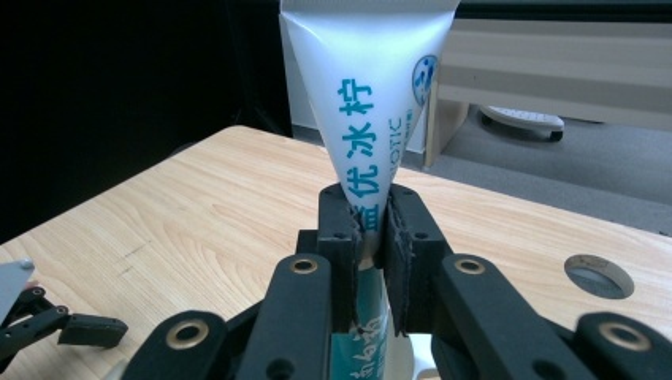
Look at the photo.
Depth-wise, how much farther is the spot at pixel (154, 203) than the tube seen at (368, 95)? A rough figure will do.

358 mm.

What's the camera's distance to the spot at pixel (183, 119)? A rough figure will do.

1400 mm.

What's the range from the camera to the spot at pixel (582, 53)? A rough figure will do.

1045 mm.

